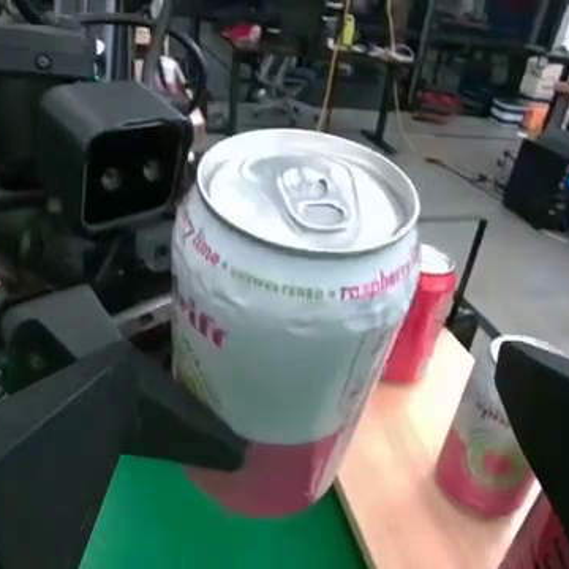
In a vertically flipped version of this photo, is the raspberry-lime can seen at (484,473) on the left or right?
[a] left
[b] right
-> b
When painting this scene from back to front, would the raspberry-lime can seen at (484,473) be painted before the white-topped can seen at (294,226)?
[a] no
[b] yes
-> b
After turning this image a quarter turn clockwise, is the white-topped can seen at (294,226) below or above the red can seen at (435,290)?
[a] below
[b] above
-> b
Would the raspberry-lime can seen at (484,473) survive a crop that discards the left half of the image?
[a] yes
[b] no
-> a
To get the red can seen at (435,290) out of the picture by the shortest sideways route, do I slide it right or left?
[a] left
[b] right
-> b
When painting this scene from back to front, would the red can seen at (435,290) be painted after the white-topped can seen at (294,226)?
[a] no
[b] yes
-> a
